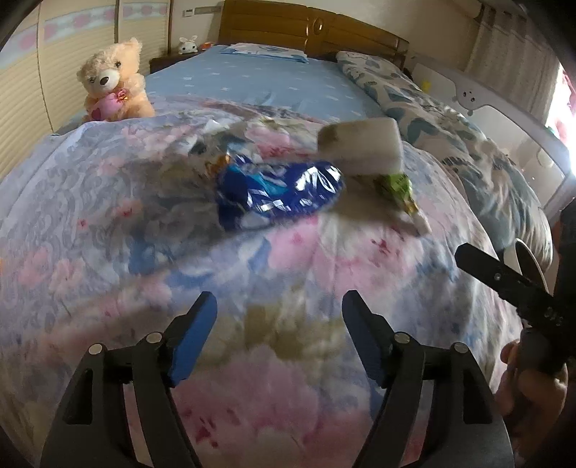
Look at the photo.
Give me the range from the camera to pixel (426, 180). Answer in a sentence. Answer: Along the camera's viewing axis, pixel (426, 180) is 0.276m out.
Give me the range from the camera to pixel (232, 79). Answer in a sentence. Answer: Along the camera's viewing axis, pixel (232, 79) is 0.719m out.
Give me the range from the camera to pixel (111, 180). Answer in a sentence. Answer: Along the camera's viewing axis, pixel (111, 180) is 0.189m out.
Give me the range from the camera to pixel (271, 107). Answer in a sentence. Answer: Along the camera's viewing axis, pixel (271, 107) is 0.481m out.
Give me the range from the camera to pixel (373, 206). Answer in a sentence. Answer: Along the camera's viewing axis, pixel (373, 206) is 0.213m out.
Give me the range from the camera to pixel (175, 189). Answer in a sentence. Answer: Along the camera's viewing axis, pixel (175, 189) is 0.191m out.
